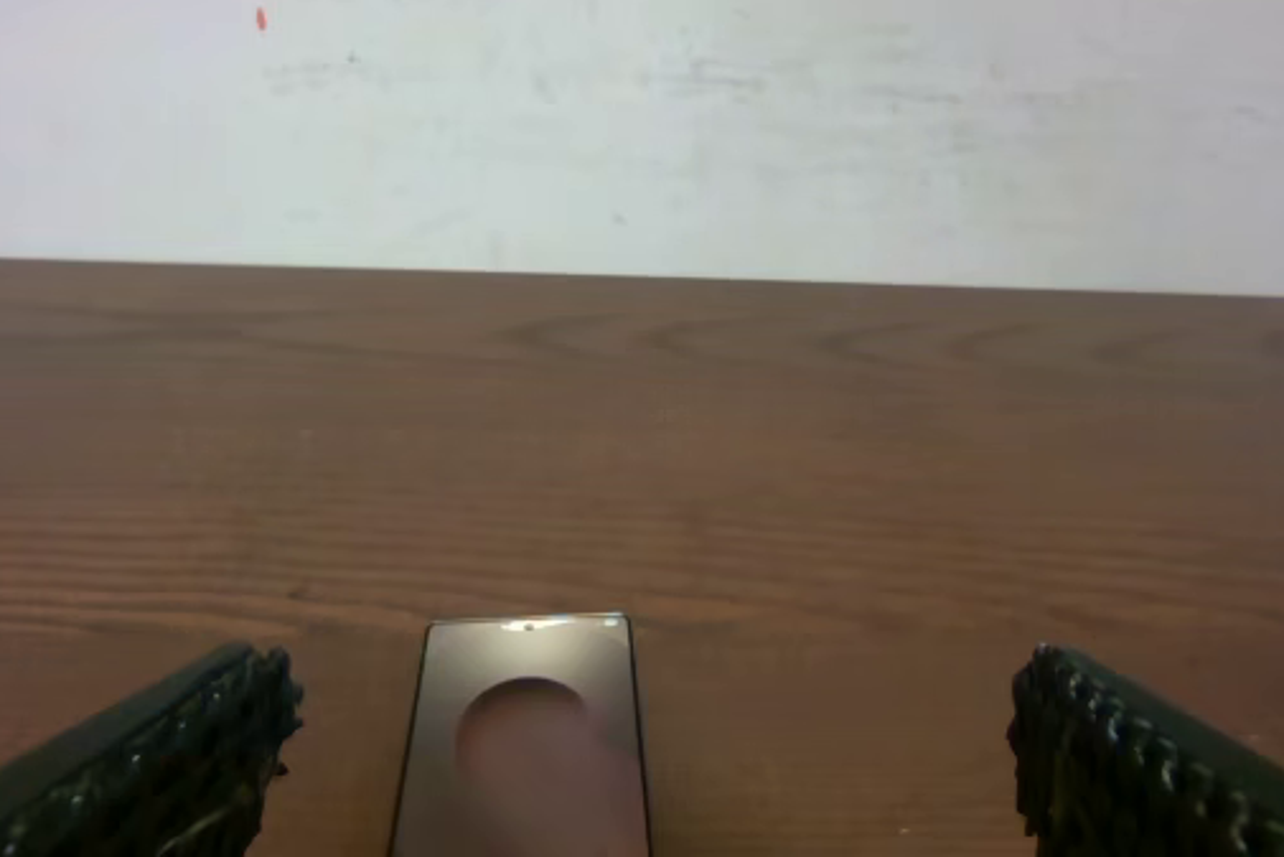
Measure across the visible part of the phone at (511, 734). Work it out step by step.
Real span ≈ 7.6 cm
Opposite edges: (410, 734), (639, 734)
Span in the image = 639 − 410 = 229 px
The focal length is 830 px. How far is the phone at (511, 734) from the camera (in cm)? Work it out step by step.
Distance from the camera = focal length × real span / span in the image = 830 × 7.6 / 229 = 27.5 cm
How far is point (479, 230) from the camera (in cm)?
58.2
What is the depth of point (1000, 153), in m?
0.58
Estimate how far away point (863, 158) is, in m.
0.58
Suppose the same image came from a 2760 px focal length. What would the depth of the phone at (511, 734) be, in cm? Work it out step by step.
Distance from the camera = focal length × real span / span in the image = 2760 × 7.6 / 229 = 91.6 cm
